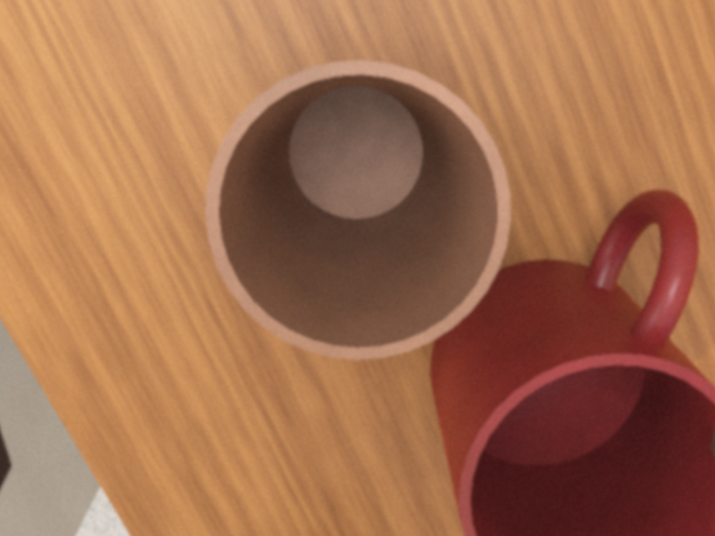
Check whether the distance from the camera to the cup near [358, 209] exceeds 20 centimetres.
yes

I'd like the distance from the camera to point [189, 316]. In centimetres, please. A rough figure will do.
about 33 centimetres

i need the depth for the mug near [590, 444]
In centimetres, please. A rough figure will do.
about 34 centimetres

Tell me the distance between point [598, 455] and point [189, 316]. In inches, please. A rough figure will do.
about 6 inches

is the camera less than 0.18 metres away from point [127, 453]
no

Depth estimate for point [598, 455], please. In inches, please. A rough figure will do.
about 13 inches

